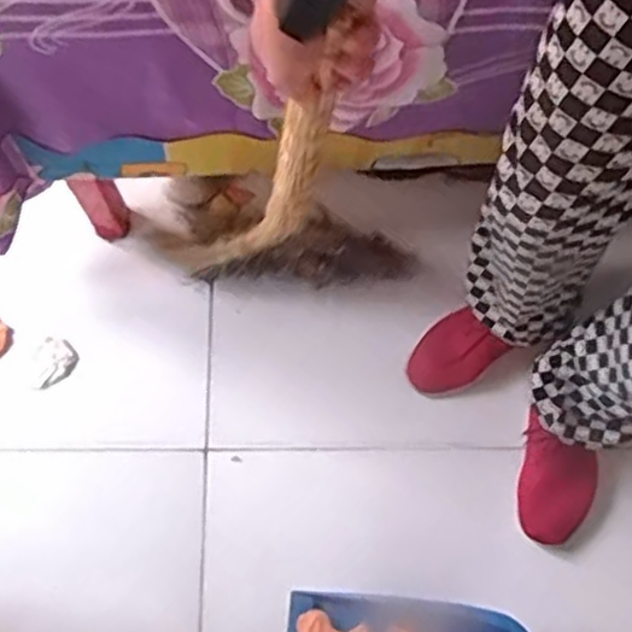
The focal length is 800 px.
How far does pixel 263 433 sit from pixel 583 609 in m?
0.506

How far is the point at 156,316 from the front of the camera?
3.734 ft

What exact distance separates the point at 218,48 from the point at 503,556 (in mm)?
722

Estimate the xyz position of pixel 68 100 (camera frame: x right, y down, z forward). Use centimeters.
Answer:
(-25.7, -22.2, 82.9)

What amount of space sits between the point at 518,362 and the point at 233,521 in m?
0.444

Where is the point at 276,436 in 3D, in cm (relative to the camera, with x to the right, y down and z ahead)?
(-6.1, 18.6, 122.3)

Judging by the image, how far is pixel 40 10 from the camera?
2.336ft

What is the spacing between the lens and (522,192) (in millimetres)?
652

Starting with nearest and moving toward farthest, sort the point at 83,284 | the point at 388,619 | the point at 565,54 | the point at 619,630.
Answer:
the point at 565,54
the point at 388,619
the point at 619,630
the point at 83,284

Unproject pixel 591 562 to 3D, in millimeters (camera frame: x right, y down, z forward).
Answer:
(358, 321, 1033)

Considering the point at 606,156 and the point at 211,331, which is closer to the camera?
the point at 606,156

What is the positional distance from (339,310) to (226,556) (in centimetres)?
41.8

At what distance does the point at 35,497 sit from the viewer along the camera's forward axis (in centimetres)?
104.9

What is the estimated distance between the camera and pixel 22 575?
101.3cm

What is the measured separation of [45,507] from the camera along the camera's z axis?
41.16 inches

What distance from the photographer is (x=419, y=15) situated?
721mm

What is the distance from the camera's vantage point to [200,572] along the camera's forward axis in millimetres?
1024

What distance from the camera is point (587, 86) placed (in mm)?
547

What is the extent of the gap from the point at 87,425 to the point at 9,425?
4.35 inches

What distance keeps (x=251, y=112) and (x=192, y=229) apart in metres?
0.345

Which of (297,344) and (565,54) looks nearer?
(565,54)

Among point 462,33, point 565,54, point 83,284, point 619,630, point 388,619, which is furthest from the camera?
point 83,284

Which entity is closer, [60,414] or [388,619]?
[388,619]
